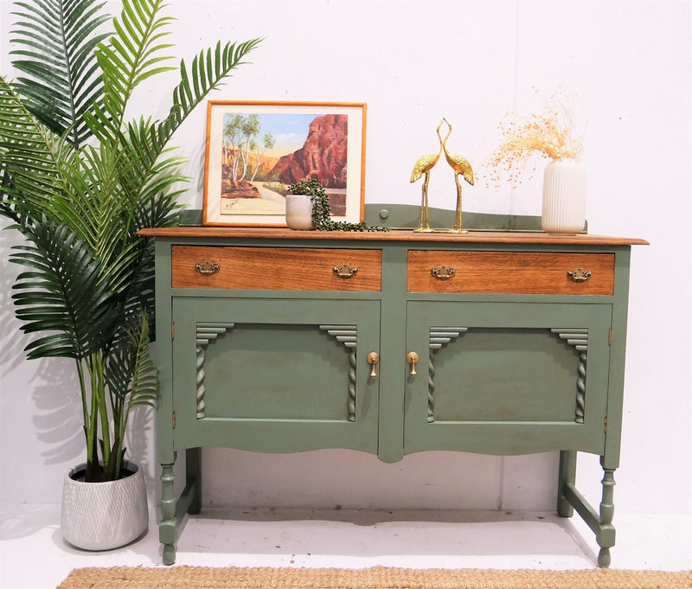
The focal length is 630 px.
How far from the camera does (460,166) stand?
2158 millimetres

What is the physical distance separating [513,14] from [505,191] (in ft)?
2.14

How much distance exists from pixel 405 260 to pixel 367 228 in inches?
8.9

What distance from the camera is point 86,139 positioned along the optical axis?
2320mm

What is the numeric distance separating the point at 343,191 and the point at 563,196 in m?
0.78

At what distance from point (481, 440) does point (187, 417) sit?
925mm

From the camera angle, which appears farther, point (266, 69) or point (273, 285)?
point (266, 69)

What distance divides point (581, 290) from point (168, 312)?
1.27 meters

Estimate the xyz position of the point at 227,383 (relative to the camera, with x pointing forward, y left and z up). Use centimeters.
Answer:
(197, 37, -28)

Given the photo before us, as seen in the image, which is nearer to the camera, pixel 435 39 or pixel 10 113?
pixel 10 113

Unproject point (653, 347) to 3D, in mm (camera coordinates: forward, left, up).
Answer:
(2461, -1199, -206)

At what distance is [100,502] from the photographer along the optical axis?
6.82 feet

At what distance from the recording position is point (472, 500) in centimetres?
250

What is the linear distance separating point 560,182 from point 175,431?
1.53 m

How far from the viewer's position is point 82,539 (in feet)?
6.84

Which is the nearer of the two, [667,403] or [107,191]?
[107,191]

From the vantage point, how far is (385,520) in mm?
2396

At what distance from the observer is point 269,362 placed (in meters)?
1.97

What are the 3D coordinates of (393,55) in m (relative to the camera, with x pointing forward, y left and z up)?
(2.36, -0.18, 0.89)

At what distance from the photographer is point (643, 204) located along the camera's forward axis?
242 centimetres

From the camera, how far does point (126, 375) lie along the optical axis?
2.15m
